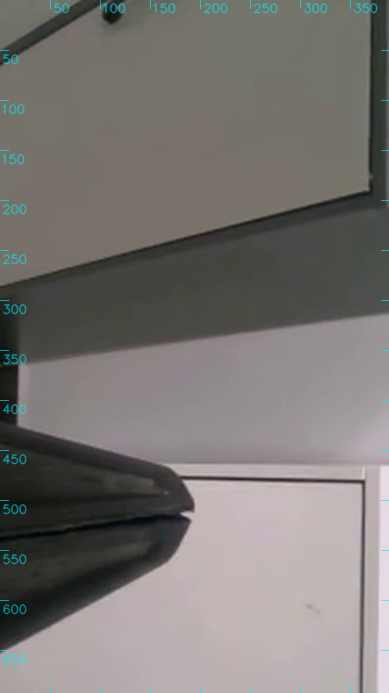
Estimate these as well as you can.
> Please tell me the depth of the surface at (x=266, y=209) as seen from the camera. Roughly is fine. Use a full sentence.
The surface at (x=266, y=209) has a depth from the camera of 463 mm.
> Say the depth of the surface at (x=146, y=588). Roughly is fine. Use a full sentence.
The surface at (x=146, y=588) has a depth from the camera of 466 mm.
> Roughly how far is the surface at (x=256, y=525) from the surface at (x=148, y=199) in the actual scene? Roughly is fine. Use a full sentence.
The 3D distance between the surface at (x=256, y=525) and the surface at (x=148, y=199) comes to 258 mm.
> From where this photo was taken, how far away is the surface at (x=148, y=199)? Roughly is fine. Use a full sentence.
The estimated depth of the surface at (x=148, y=199) from the camera is 529 mm.
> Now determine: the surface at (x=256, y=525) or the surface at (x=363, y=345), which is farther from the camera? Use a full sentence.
Between the surface at (x=256, y=525) and the surface at (x=363, y=345), the one lying at greater depth is the surface at (x=363, y=345).
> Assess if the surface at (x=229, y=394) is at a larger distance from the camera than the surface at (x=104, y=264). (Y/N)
Y.
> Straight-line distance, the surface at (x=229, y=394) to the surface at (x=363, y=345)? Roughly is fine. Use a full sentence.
Measured point to point, the surface at (x=229, y=394) and the surface at (x=363, y=345) are 156 mm apart.
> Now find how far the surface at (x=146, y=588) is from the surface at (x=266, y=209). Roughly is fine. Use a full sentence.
The distance from the surface at (x=266, y=209) to the surface at (x=146, y=588) is 273 mm.
